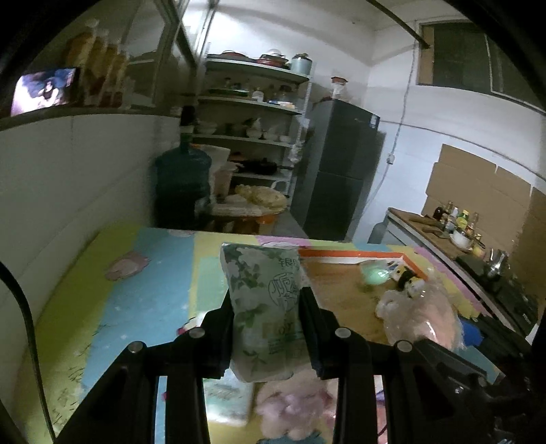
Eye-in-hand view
What's the distance between point x=356, y=142 and the patchwork mat at x=136, y=301? I need it in cm. No need to be exact. Say it as you would aloud. Don't guess: give "not visible" if it isn't shown.
two hundred eight centimetres
what is distance between point x=287, y=223 and point x=416, y=216
I need it in cm. No need to be exact. Say it as you would aloud.
ninety-two centimetres
Which of these two is further from the camera: point x=137, y=168, point x=166, y=111?
point x=166, y=111
Point to an orange-rimmed cardboard tray. Don't guess: give "not visible" if it isn't shown.
x=351, y=254
